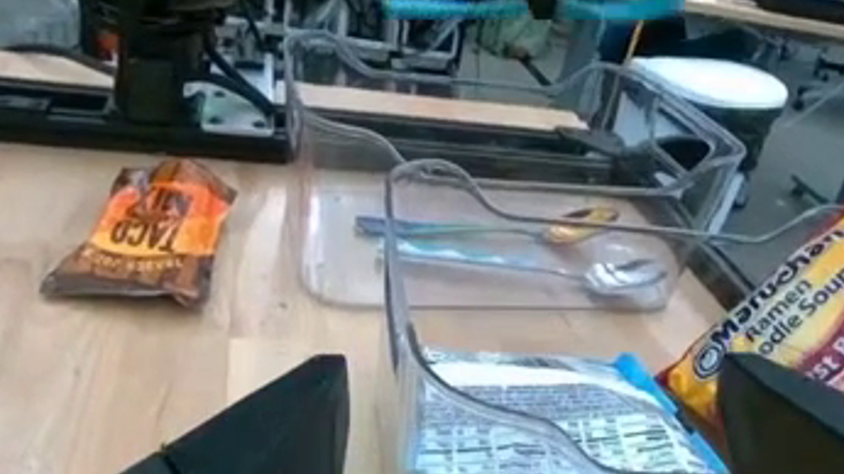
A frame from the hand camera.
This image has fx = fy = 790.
### Looking at a see-through print of this image from the printed side, is the metal spoon at <610, 279> to the right or left of the orange snack packet at <148, 252>?
right

### If the goal is to get the metal spoon at <610, 279> nearer the photo's vertical midline, should I tap its left or right side?
right

### If you push the orange snack packet at <148, 252> sideways from its right side, as seen from the camera, does it move toward the gripper or away from the gripper?
away from the gripper

